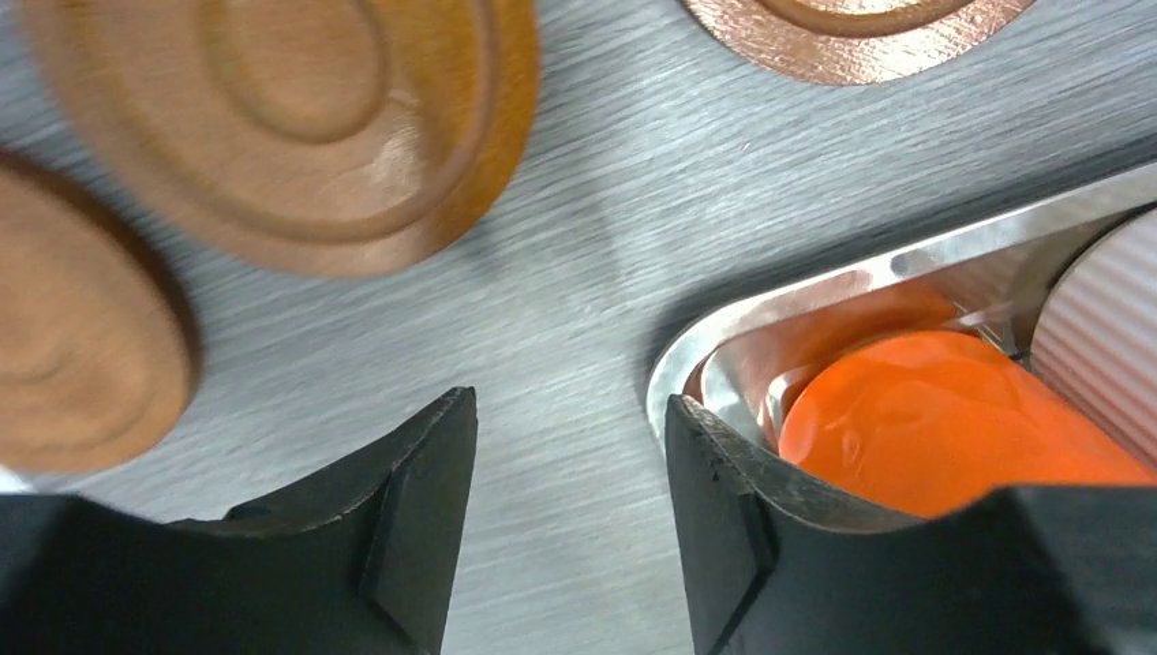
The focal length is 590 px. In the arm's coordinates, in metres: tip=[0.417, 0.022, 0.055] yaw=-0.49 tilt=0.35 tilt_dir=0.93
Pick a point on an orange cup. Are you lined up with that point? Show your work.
Orange cup: pixel (925, 423)
Going straight down, the gripper lands at: (563, 322)
Error right in the image: about 0.096 m
Error up in the image: about -0.009 m
Image right, in the arm's axes = (cos(yaw), sin(yaw)) = (cos(-0.49), sin(-0.49)) = (0.882, -0.471)
Image up, in the arm's axes = (-sin(yaw), cos(yaw)) = (0.471, 0.882)
Move = error right * image right + error up * image up = 0.096 * (0.882, -0.471) + (-0.009) * (0.471, 0.882) = (0.080, -0.053) m
New position = tip + move = (0.417, 0.022) + (0.080, -0.053) = (0.497, -0.031) m
Distance to move = sqrt(0.080^2 + (-0.053)^2) = 0.096 m
Lined up (within 0.02 m)? 0.096 >= 0.02, so no
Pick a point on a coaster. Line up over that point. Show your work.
Coaster: pixel (311, 123)
Going straight down, the gripper lands at: (563, 322)
Error right in the image: about -0.059 m
Error up in the image: about 0.062 m
Image right, in the arm's axes = (cos(yaw), sin(yaw)) = (cos(-0.49), sin(-0.49)) = (0.882, -0.471)
Image up, in the arm's axes = (-sin(yaw), cos(yaw)) = (0.471, 0.882)
Move = error right * image right + error up * image up = -0.059 * (0.882, -0.471) + 0.062 * (0.471, 0.882) = (-0.023, 0.082) m
New position = tip + move = (0.417, 0.022) + (-0.023, 0.082) = (0.394, 0.104) m
Distance to move = sqrt((-0.023)^2 + 0.082^2) = 0.085 m
Lined up before moving (within 0.02 m)? 0.085 >= 0.02, so no
